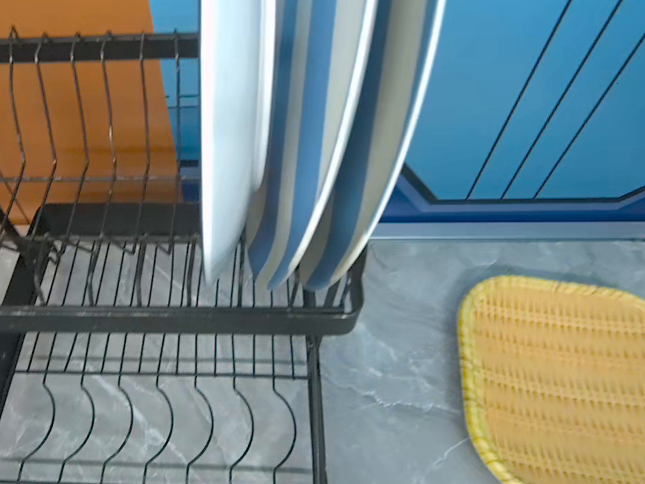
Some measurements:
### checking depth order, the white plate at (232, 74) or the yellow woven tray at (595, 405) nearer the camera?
The closer one is the white plate.

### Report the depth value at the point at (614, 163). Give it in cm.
The depth is 56.2 cm.

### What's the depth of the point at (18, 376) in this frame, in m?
Estimated at 0.399 m.

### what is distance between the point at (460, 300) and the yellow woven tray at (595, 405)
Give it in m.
Somewhere around 0.135 m.

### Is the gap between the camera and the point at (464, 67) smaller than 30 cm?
No.

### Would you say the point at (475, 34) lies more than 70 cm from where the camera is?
No.

